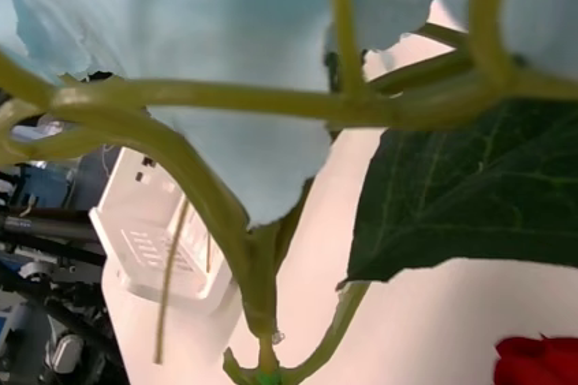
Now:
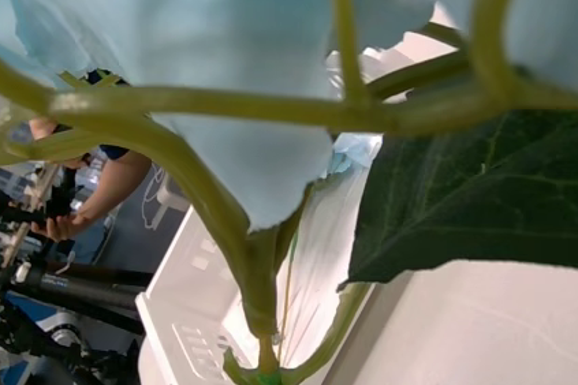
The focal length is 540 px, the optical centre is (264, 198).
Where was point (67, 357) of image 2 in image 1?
[38, 290]
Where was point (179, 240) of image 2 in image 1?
[122, 160]
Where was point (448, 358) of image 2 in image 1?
[331, 218]
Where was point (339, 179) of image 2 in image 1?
hidden
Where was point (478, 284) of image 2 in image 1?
[352, 159]
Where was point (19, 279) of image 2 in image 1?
out of view
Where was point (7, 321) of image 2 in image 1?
out of view
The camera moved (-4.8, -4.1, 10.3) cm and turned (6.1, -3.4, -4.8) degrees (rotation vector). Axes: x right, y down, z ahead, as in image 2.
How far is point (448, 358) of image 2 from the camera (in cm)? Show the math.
Same point in image 1: (331, 218)
Lens distortion: small
With the camera's turn undone = (331, 218) rotated by (-6.1, 3.4, 4.8) degrees = (360, 283)
Shift in x = 360 - 448 = -88 px
Pixels from centre = 360 - 264 = 96 px
Depth = (focal length × move right - pixels from centre × move ahead) / shift = (540 × (-4.8) - 96 × 10.3) / (-88) = (-2592 - 988.8) / (-88) = -3580.8 / (-88) = 40.7 cm
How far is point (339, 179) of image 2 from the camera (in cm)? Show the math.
Same point in image 1: hidden, so can't triangulate
Depth ≈ 61.5 cm
